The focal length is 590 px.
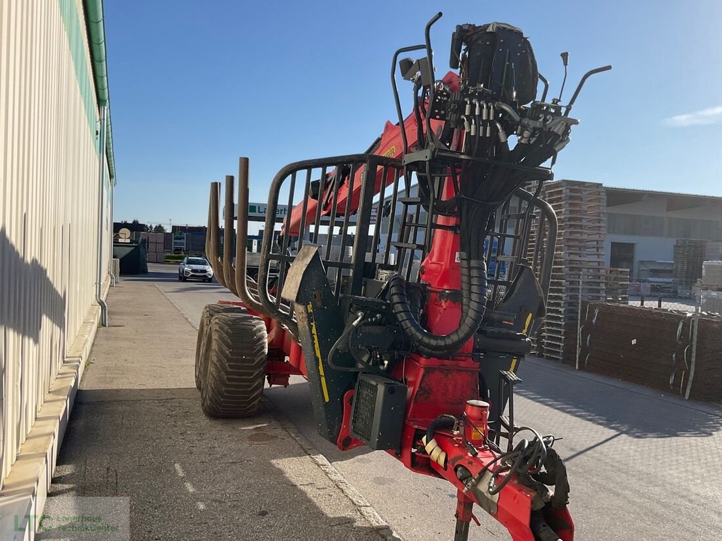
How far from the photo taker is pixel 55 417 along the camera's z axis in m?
4.76

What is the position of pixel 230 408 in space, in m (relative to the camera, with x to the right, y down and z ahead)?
(-1.36, 1.43, 6.14)

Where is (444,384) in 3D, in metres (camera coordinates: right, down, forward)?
(0.55, 0.75, 3.90)

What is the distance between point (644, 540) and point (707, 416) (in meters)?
4.77

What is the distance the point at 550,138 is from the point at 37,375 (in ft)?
13.9

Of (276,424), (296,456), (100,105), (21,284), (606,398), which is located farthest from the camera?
(100,105)

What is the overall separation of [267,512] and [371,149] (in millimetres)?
3526

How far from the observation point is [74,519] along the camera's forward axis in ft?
12.6

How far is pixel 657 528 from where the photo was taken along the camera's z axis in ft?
14.4

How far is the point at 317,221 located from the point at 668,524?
11.8ft

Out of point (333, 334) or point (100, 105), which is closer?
point (333, 334)

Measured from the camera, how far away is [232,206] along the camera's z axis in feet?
19.0

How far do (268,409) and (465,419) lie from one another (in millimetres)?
3881

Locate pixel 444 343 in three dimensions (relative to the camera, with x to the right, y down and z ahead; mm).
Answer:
(525, 457, 3698)

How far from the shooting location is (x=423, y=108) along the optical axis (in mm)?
4103

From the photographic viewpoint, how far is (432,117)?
3954mm

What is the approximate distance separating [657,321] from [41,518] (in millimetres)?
9459

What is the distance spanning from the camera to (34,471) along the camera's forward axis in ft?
11.9

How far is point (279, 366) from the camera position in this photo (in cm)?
703

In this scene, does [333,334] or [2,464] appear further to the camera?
[333,334]

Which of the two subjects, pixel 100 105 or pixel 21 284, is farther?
pixel 100 105

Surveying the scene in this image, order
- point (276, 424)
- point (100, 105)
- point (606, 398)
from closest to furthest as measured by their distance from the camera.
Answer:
1. point (276, 424)
2. point (606, 398)
3. point (100, 105)

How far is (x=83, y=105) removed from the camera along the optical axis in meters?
8.95
